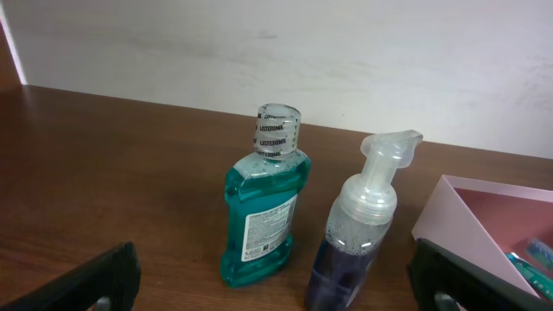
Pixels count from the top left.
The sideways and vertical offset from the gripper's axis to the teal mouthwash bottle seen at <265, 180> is 0.8 cm to the left and 3.4 cm down.
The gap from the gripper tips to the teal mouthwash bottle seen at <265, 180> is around 11.1 cm.
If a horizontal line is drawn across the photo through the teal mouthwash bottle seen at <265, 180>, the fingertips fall below it.
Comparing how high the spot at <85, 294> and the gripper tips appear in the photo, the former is lower.
